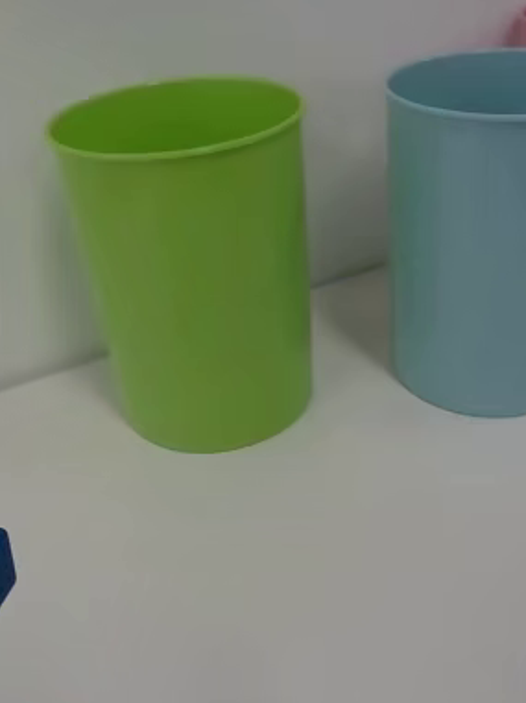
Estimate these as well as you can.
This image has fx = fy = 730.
The distance between the lens and point (357, 381) is 57.7 centimetres.
From point (371, 467) to point (357, 381) it is 10.0 centimetres.
Measured from the camera, the farther of point (183, 237) and point (333, 244) is point (333, 244).
In camera coordinates, point (497, 187) has a depth of 42.4 centimetres.
Measured from the camera, point (368, 685) is 36.0 centimetres away.
The distance from point (368, 685) to point (333, 244) is 42.3 centimetres.
